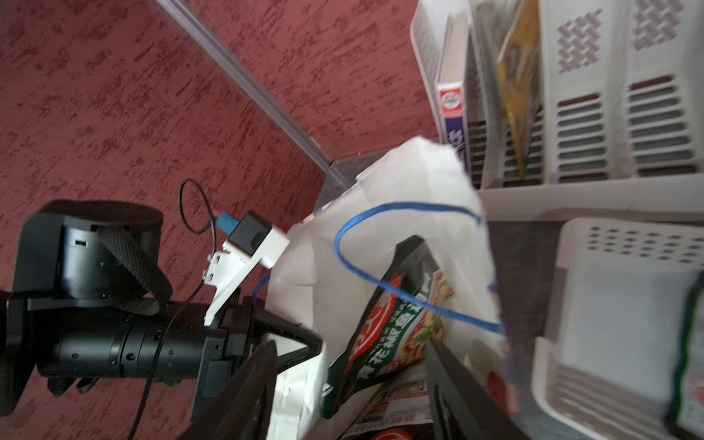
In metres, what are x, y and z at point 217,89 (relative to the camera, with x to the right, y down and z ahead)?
(-0.339, -0.306, 0.645)

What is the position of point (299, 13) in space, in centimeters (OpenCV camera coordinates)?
(-9.9, -38.5, 50.6)

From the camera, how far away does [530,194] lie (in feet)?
1.16

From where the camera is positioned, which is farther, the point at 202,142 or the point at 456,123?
the point at 202,142

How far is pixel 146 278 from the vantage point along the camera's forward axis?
0.17 m

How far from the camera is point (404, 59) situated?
20.41 inches

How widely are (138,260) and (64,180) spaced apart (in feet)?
1.55

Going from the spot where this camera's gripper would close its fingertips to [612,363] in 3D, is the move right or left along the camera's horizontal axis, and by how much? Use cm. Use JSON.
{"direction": "right", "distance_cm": 30.5}

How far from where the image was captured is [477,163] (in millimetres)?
426

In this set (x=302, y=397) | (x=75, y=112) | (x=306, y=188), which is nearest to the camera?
(x=302, y=397)

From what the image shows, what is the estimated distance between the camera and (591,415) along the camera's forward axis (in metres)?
0.28

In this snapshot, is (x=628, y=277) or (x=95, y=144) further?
(x=95, y=144)

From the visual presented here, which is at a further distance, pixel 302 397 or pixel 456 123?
pixel 456 123

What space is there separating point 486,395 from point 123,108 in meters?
0.71

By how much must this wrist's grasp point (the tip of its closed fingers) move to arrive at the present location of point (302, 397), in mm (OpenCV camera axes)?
(-44, 114, 145)

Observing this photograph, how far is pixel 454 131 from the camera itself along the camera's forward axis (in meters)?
0.36

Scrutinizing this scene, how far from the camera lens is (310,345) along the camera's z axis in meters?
0.24

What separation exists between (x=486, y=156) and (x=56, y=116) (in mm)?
753

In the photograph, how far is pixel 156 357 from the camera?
0.18m

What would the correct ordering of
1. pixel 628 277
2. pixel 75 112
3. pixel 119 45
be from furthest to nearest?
pixel 119 45 → pixel 75 112 → pixel 628 277

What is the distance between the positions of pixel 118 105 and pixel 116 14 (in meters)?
0.17

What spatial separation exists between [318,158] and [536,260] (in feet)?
2.24

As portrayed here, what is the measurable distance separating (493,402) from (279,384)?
230 mm

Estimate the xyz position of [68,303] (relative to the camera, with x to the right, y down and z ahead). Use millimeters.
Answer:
(-182, 53, 161)

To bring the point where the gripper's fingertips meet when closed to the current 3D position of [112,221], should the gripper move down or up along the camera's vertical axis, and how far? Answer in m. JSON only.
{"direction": "up", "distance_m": 0.047}

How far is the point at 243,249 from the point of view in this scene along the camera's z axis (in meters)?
0.21

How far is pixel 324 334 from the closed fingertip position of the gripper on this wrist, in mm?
170
